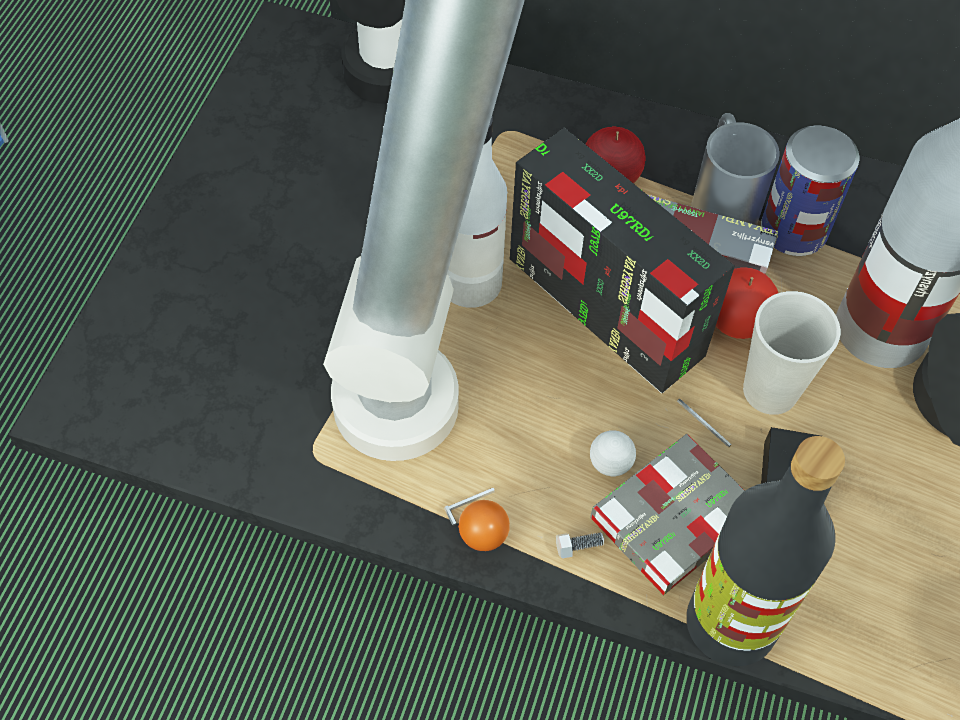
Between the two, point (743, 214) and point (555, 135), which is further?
point (743, 214)

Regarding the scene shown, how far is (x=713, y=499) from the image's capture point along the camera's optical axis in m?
1.102

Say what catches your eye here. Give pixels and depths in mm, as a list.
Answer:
- mug [737,158]: 1266 mm
- ball [612,453]: 1107 mm

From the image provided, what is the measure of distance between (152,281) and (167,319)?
0.047 meters

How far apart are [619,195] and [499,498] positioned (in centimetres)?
28.0

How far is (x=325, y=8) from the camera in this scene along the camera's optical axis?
234.4 cm

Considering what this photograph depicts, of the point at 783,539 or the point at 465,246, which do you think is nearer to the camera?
the point at 783,539

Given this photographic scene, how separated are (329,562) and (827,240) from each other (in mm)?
857

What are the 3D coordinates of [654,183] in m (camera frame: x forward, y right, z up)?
(1.305, 0.175, 0.177)

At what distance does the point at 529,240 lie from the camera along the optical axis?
3.931ft

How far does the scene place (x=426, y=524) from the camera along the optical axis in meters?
1.112

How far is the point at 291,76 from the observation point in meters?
1.372

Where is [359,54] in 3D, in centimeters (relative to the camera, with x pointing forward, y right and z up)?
(134.2, -12.4, 31.5)

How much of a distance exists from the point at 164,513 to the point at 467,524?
2.884 ft

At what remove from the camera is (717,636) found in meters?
1.014

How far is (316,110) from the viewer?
1.348 meters

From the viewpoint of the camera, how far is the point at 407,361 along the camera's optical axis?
100.2 cm

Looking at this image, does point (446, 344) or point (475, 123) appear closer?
point (475, 123)
